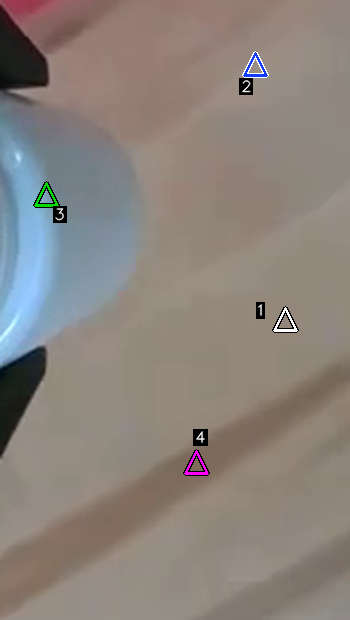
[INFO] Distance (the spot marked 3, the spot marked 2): 6.8 inches
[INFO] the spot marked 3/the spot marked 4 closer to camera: the spot marked 3
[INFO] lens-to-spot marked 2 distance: 9.2 inches
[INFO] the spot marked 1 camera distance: 9.4 inches
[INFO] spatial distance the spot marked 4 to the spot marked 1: 2.1 inches
